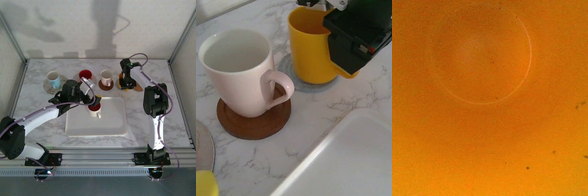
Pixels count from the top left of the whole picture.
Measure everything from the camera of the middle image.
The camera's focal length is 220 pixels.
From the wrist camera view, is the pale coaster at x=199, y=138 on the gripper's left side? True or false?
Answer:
true
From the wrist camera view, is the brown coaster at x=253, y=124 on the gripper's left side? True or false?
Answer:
true
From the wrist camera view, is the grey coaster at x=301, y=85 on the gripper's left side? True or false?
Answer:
true
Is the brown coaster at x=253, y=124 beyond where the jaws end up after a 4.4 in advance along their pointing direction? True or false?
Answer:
true
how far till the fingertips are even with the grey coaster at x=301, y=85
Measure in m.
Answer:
0.278 m
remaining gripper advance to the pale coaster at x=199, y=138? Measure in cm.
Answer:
17.5 cm
